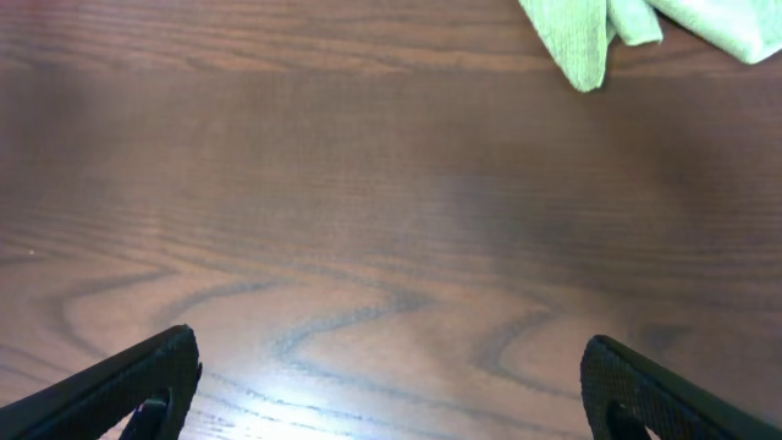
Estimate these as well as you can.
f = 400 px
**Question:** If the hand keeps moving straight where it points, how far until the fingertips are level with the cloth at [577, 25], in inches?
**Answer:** Approx. 9.2 in.

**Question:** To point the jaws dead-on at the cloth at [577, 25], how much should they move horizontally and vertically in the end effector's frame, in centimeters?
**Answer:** The gripper should go 13.1 cm to the right and 8.0 cm up.

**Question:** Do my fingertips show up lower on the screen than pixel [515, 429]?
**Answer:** No.

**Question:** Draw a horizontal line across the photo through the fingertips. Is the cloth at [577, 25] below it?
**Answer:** No.

